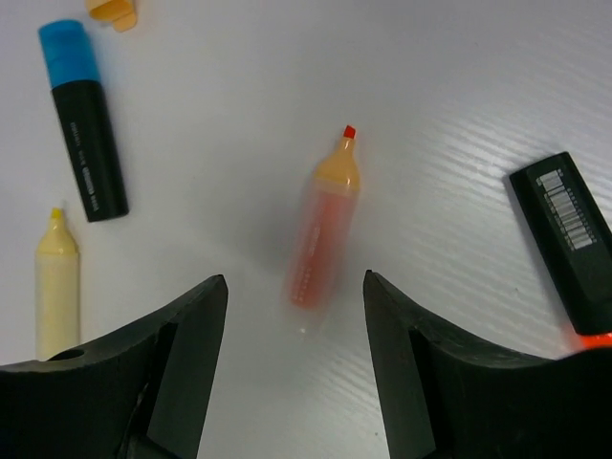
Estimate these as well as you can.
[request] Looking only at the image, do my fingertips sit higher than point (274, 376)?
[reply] yep
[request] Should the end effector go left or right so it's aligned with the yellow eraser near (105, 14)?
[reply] left
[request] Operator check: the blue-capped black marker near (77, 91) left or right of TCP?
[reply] left
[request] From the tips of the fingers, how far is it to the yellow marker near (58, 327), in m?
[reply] 0.16 meters
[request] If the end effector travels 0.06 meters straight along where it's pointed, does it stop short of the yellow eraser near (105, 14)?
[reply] yep
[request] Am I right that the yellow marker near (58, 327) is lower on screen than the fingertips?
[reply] yep
